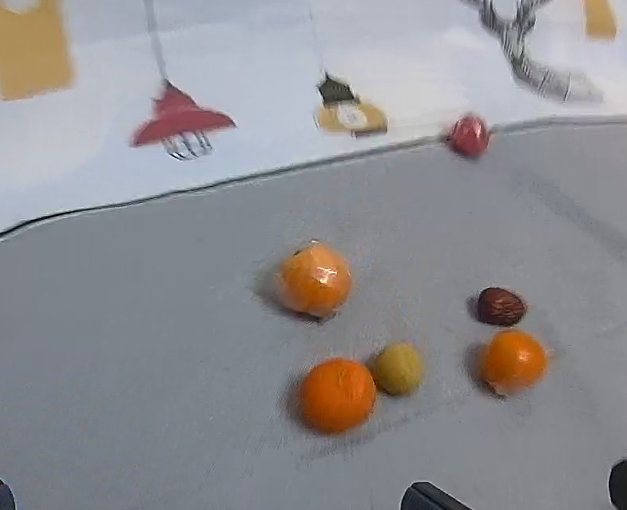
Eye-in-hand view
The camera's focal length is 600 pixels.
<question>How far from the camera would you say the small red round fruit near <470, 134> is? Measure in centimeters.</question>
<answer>45.8 centimeters</answer>
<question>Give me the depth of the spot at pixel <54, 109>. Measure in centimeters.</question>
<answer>41.7 centimeters</answer>
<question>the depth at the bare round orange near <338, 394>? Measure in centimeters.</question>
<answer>28.0 centimeters</answer>
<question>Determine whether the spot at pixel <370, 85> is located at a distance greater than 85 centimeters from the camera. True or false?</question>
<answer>false</answer>
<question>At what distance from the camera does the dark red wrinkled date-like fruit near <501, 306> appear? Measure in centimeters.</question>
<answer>34.8 centimeters</answer>
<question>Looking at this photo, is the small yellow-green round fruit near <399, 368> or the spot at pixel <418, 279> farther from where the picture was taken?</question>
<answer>the spot at pixel <418, 279></answer>
